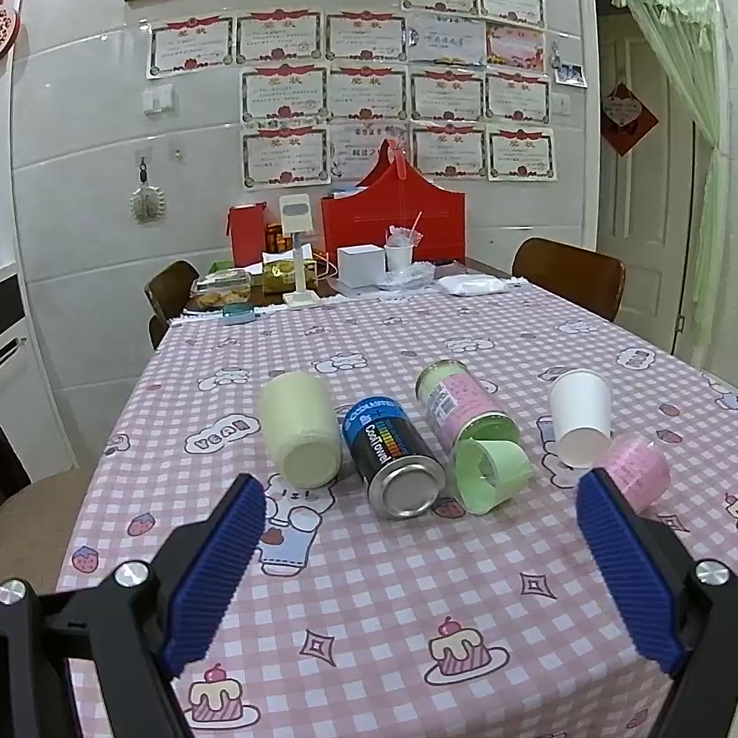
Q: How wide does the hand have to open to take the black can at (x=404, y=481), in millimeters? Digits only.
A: 57
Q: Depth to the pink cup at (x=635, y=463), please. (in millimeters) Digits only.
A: 340
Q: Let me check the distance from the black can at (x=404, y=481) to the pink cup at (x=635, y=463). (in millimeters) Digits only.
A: 186
